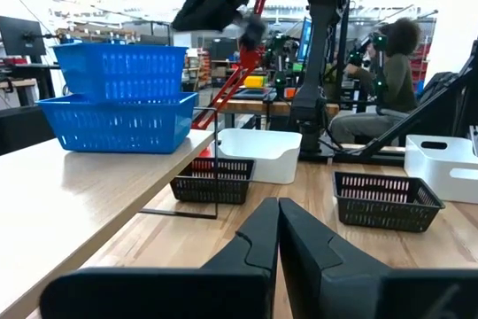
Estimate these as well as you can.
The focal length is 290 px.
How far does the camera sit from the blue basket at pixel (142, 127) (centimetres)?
33.1 centimetres

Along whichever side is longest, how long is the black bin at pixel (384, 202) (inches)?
5.9 inches

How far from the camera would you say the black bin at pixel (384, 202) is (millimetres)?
429 millimetres

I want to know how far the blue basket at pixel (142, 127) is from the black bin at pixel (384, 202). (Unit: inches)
13.9 inches

